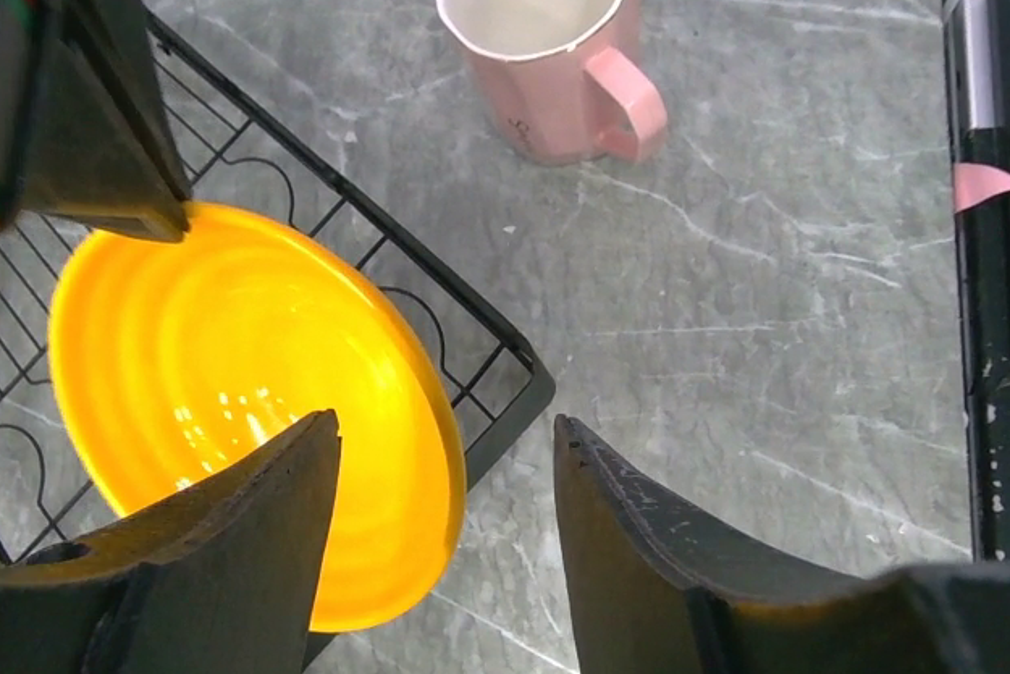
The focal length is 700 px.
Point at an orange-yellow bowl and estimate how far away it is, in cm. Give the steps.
Pixel: (223, 332)
Edges: (58, 285), (461, 522)
Size in the image = sqrt((461 - 58)**2 + (522 - 285)**2) = 468 px
Real size ~ 12.2 cm
Distance = focal length * real size / size in the image = 700 * 12.2 / 468 = 18.2 cm
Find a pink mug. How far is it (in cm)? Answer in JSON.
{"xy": [537, 12], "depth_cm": 34.1}
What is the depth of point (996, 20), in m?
0.333
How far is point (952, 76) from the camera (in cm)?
33.7
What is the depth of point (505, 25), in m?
0.332
